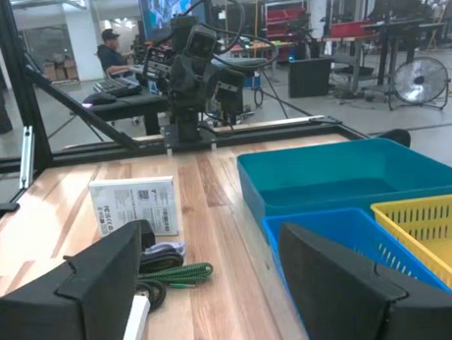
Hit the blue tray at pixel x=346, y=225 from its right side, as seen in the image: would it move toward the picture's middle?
Yes.
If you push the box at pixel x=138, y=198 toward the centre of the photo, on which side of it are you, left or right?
Left.
